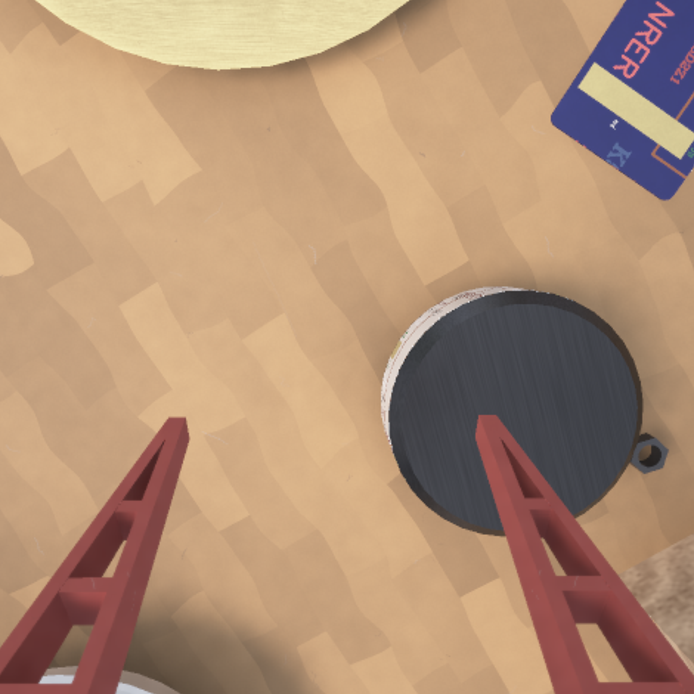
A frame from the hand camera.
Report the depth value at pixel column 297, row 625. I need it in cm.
23.7 centimeters
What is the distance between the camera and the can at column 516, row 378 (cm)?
18.9 centimeters
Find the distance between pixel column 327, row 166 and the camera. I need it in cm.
21.0 centimeters
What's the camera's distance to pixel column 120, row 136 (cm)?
20.5 centimeters
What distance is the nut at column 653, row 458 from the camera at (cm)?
22.9 centimeters
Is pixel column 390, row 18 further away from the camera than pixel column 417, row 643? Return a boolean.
False
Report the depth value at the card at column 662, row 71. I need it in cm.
21.0 centimeters
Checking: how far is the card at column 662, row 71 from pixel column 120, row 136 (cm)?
19.3 centimeters
